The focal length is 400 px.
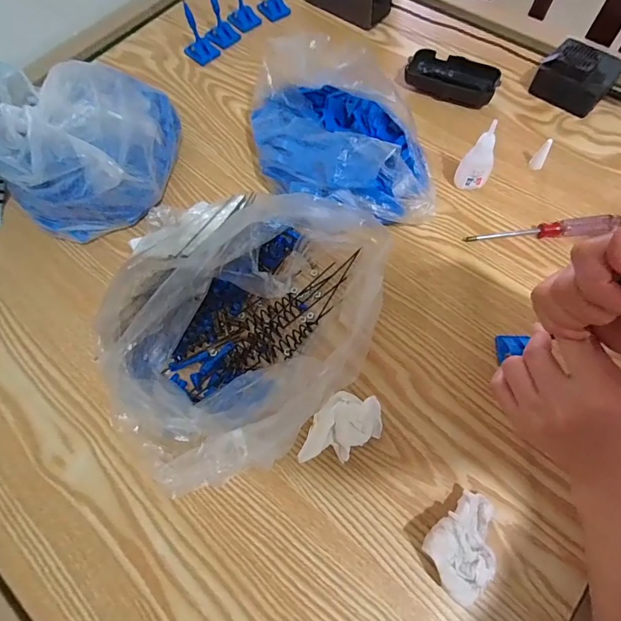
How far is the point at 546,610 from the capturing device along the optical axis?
0.280m

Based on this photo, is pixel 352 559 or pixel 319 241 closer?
pixel 352 559

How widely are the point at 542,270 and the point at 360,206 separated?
194 mm

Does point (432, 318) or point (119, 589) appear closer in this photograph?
point (119, 589)

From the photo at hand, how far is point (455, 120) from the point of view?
19.83 inches

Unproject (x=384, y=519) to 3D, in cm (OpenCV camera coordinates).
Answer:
(5.9, 16.6, 31.1)

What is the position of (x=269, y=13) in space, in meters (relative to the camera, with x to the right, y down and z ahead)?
(-0.059, -0.426, 0.593)

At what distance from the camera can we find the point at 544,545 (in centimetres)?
29.8

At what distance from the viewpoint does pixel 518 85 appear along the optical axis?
20.23 inches

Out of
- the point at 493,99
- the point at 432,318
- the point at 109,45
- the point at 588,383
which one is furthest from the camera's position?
the point at 109,45

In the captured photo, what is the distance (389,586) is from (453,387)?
16.6 cm

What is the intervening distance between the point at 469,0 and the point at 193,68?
6.569 ft

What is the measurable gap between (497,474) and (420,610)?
4.66 inches

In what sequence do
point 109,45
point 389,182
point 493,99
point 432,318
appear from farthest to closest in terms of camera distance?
point 109,45, point 493,99, point 389,182, point 432,318

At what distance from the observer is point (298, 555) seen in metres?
0.304

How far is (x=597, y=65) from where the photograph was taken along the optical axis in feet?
1.536

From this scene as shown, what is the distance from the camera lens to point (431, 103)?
508mm

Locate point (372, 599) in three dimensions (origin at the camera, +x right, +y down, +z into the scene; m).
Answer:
(0.046, 0.214, 0.287)

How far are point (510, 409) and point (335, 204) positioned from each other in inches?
9.94

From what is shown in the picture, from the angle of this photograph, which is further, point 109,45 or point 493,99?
point 109,45

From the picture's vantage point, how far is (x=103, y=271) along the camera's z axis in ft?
1.407

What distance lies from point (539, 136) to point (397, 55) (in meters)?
0.219

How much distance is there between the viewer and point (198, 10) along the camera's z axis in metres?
0.612
